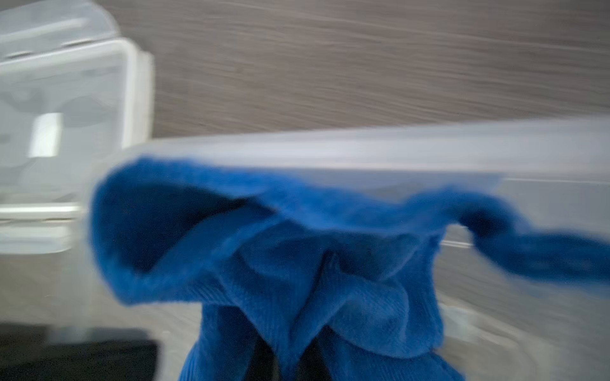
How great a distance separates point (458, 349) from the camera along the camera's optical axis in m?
0.12

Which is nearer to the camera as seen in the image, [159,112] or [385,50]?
[385,50]

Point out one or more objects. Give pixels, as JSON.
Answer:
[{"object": "blue cloth", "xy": [264, 257]}]

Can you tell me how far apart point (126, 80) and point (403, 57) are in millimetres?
225

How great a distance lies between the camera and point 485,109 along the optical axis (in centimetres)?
13.6

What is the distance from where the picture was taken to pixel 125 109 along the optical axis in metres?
0.18

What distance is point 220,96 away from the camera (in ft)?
0.57

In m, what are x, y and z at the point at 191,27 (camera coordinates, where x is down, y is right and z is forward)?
(-0.136, -0.092, 0.190)

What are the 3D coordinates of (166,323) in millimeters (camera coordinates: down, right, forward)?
(91, -96, 160)

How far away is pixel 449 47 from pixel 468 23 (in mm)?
20

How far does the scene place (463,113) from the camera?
0.453 ft

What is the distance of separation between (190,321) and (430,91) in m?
0.23

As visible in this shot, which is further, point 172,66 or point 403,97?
point 172,66

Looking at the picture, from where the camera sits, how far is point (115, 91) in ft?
0.63

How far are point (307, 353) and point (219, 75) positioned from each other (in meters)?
0.19

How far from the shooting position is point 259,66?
0.17 metres

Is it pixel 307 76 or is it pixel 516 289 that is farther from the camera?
pixel 307 76

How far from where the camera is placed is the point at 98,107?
0.19 m
